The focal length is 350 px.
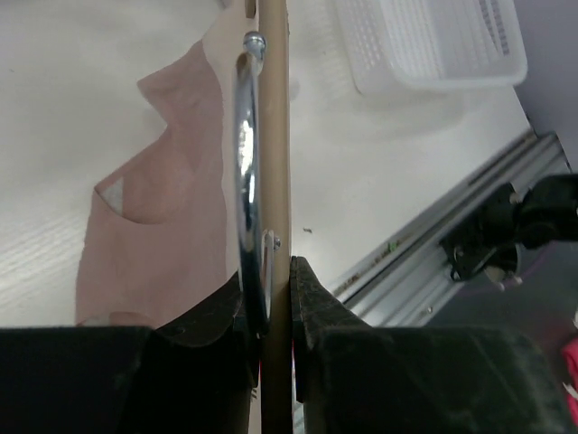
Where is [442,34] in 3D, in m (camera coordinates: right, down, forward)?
(0.242, -0.301, 0.564)

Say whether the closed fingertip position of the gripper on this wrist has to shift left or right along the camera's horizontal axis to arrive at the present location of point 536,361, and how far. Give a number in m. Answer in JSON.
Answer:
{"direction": "right", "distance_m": 0.029}

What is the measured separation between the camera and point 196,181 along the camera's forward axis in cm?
35.1

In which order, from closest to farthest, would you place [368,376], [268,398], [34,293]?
[368,376] < [268,398] < [34,293]

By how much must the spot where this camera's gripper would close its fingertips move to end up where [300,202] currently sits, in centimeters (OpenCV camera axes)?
(1.6, -4.0, 27.4)

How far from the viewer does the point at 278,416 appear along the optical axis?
0.098m

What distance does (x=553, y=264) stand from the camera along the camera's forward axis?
64.8 cm

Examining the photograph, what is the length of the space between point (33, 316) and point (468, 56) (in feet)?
2.128

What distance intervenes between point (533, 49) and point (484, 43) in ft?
0.659

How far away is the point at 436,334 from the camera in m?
0.034

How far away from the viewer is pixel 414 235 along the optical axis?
0.505 metres

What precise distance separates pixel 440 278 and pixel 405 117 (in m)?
0.242

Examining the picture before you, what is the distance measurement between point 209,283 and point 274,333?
0.248m

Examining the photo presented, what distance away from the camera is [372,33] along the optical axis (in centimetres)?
39.2

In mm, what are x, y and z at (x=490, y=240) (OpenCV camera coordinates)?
(304, 29, 535)

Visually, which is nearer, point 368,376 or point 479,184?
point 368,376

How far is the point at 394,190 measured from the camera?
49.4 cm

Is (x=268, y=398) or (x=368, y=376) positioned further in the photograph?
(x=268, y=398)

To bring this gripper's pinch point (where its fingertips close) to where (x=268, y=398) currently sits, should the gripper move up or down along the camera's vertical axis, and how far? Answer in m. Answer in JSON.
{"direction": "down", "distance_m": 0.033}

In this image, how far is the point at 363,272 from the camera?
45.6cm

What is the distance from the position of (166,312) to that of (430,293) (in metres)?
0.360

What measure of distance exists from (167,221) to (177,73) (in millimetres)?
156

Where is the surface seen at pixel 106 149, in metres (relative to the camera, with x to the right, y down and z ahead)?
(-0.177, -0.069, 0.334)

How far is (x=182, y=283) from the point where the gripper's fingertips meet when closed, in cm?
21.1

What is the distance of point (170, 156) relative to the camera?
0.352 m

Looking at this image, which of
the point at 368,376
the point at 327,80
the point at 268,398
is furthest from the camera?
the point at 327,80

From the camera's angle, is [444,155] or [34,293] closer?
[34,293]
